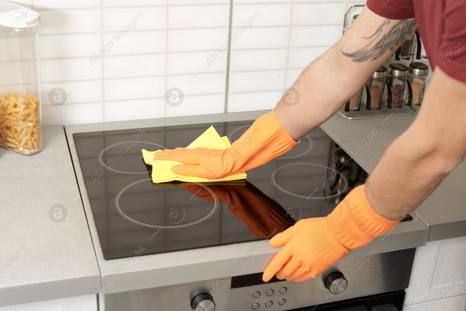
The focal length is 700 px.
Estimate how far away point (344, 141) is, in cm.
157.4
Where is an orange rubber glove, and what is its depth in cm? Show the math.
Pixel: (236, 156)
Opposite edges: (172, 170), (289, 136)
Size in the image = sqrt((289 - 172)^2 + (170 - 136)^2) = 122 px
True size ≈ 24.3 cm
Depth = focal length * true size / size in the image = 700 * 24.3 / 122 = 139.4 cm
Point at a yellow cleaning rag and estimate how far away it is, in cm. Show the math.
Pixel: (200, 142)
Opposite edges: (152, 169), (230, 146)
Size in the image = sqrt((230 - 152)^2 + (169 - 146)^2) = 81 px
True size ≈ 16.6 cm
Depth = focal length * true size / size in the image = 700 * 16.6 / 81 = 143.5 cm
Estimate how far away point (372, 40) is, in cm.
133.4
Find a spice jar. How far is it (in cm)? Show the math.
Pixel: (396, 84)
Opposite edges: (395, 106), (398, 63)
Size in the image = sqrt((398 - 395)^2 + (106 - 63)^2) = 43 px
True size ≈ 10.3 cm
Depth = focal length * true size / size in the image = 700 * 10.3 / 43 = 167.7 cm
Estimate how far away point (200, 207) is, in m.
1.308
